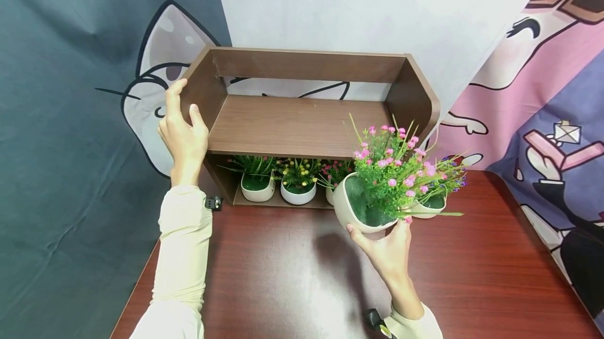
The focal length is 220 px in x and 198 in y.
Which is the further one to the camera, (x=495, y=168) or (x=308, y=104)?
(x=495, y=168)

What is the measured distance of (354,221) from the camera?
1.119ft

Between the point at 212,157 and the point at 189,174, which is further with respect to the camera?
the point at 212,157

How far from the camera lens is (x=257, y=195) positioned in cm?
59.2

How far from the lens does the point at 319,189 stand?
2.011 ft

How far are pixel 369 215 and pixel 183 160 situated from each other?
30.3 cm

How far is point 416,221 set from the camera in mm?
607

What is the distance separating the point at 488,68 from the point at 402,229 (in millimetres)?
418

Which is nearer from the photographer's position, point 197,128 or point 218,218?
point 197,128

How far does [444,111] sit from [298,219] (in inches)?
18.92

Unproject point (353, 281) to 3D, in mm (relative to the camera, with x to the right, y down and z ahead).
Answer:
(116, 287, 512)

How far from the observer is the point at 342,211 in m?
0.367

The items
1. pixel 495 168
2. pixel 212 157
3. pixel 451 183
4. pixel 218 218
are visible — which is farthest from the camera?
pixel 495 168

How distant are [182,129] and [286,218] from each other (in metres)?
0.385

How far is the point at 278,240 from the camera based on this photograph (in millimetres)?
566

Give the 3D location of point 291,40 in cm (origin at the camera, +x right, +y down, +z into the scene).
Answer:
(-2.2, -27.5, 42.2)

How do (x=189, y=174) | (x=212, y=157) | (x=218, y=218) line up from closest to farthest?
1. (x=189, y=174)
2. (x=212, y=157)
3. (x=218, y=218)

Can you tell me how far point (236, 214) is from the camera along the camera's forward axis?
2.010ft

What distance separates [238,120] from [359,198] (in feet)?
1.006

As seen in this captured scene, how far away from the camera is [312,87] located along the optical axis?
502 millimetres

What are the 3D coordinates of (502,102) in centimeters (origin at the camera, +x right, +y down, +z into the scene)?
(46.8, -17.6, 51.6)

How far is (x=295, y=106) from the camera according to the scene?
50.9cm

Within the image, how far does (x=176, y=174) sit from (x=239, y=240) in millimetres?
296
